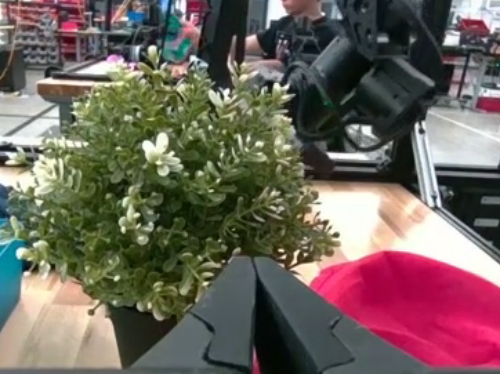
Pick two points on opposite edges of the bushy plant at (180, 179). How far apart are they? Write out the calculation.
Real size: about 15.2 cm
Edge pixels: (26, 242), (292, 134)
Size in pixels = sqrt((292 - 26)^2 + (242 - 134)^2) = 287 px
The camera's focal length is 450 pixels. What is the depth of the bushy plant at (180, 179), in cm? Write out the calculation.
Distance from the camera = focal length * real size / size in pixels = 450 * 15.2 / 287 = 23.8 cm
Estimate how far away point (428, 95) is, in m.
0.490
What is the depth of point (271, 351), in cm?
8.4
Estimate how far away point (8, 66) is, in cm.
474.3
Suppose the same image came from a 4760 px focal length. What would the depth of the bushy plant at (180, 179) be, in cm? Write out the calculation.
Distance from the camera = focal length * real size / size in pixels = 4760 * 15.2 / 287 = 252.1 cm
